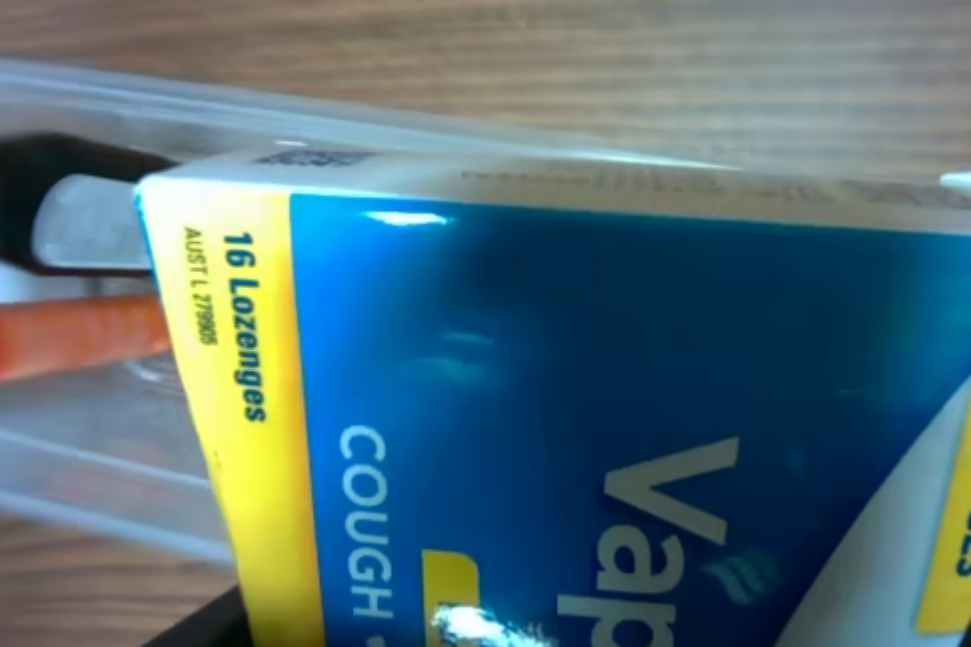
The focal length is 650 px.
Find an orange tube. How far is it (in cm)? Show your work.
Location: (40, 338)
Endpoints: (53, 302), (60, 369)
Size in pixels = sqrt((60 - 53)**2 + (369 - 302)**2) = 67 px
Physical size ~ 2.5 cm
Depth = focal length * physical size / size in pixels = 650 * 2.5 / 67 = 24.3 cm
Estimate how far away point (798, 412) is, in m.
0.053
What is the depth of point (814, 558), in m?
0.058
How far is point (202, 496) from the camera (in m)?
0.300
